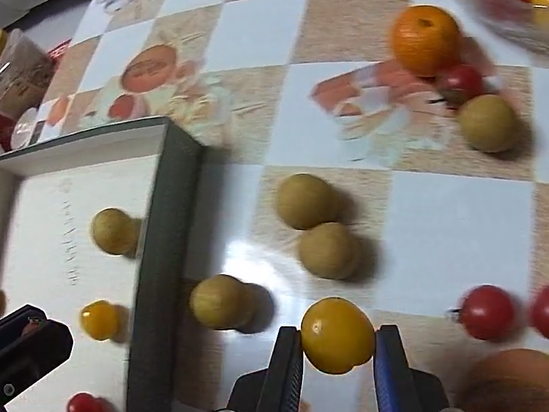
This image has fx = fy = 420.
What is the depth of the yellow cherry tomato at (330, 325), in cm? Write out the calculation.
True span ≈ 2.1 cm
Edge pixels: (318, 301), (352, 367)
Span in pixels = √((352 − 318)² + (367 − 301)²) = 74 px
Depth = focal length × true span ÷ span in pixels = 420 × 2.1 ÷ 74 = 11.9 cm
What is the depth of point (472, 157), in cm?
18.2
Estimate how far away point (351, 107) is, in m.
0.206
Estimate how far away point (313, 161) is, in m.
0.204
